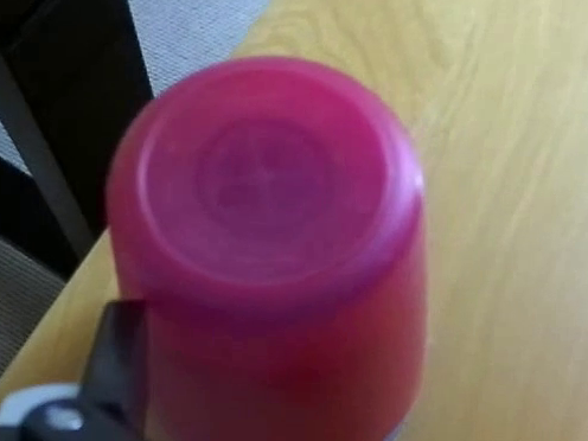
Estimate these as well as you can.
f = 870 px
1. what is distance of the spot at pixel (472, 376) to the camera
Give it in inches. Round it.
10in
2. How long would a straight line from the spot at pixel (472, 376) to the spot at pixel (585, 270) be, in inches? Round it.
2in
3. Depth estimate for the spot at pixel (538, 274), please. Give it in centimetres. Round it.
25cm
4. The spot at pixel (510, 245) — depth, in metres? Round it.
0.26m
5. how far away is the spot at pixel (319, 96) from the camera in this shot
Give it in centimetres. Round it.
18cm
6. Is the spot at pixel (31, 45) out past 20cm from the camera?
yes
